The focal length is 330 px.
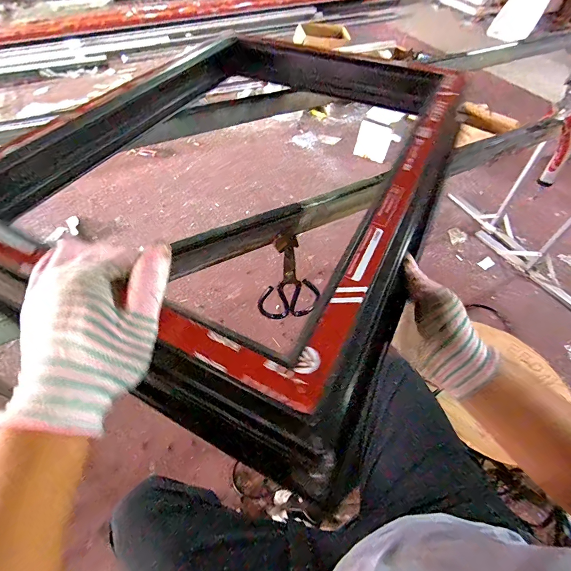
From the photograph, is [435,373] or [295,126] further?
[295,126]

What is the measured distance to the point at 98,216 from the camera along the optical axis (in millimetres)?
1838

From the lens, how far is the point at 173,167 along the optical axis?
212.6 cm

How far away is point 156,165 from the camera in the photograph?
2.13 metres

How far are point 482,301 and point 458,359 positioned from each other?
1.43 m

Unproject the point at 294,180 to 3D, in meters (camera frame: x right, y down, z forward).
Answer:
(0.062, -0.705, 2.176)

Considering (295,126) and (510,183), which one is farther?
(295,126)

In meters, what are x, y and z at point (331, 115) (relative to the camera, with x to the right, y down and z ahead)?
(0.356, -1.331, 2.540)

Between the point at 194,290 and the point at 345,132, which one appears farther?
the point at 345,132

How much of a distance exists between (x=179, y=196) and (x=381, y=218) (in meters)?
1.74

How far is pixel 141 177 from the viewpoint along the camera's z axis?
2.07 metres

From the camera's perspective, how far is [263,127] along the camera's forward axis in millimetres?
2266

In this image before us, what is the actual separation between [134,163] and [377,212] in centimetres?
219.7

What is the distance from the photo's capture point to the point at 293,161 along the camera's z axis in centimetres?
217.4

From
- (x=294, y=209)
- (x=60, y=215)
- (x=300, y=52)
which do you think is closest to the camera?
(x=294, y=209)

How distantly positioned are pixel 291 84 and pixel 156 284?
66.0cm

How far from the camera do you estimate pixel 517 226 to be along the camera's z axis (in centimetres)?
200.1

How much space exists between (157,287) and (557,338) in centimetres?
174.8

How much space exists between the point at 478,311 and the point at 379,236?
1.36 meters

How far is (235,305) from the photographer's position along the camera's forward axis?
4.891ft

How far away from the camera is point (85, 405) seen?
0.22m

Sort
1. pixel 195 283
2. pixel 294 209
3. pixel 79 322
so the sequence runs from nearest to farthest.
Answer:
1. pixel 79 322
2. pixel 294 209
3. pixel 195 283

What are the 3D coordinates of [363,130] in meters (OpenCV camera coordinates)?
(0.518, -1.027, 2.156)
